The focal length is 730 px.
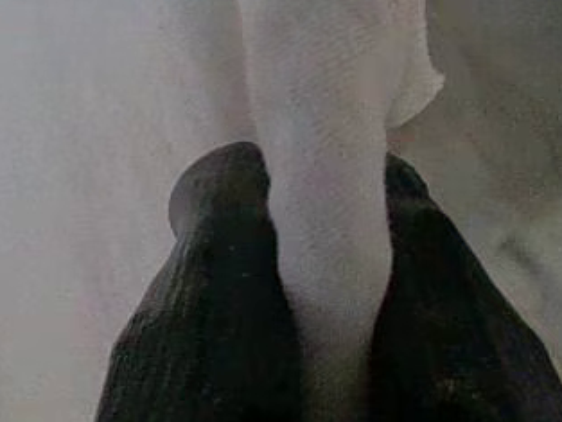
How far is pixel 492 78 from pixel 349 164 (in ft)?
2.617

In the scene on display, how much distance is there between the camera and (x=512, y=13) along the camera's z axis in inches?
32.65

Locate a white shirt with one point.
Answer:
[29, 153]

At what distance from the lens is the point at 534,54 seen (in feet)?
2.730

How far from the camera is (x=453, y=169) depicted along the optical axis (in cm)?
78.9

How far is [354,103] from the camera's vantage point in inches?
2.57

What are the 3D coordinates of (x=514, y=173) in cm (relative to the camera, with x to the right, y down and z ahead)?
(25.4, -4.2, 81.0)

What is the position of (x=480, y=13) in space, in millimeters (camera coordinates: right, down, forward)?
(223, -222, 818)

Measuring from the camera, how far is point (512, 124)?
816mm

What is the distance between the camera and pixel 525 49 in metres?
0.829

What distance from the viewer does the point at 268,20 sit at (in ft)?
0.225

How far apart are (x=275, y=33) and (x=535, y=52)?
2.737 feet

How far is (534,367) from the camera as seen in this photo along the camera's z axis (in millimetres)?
63
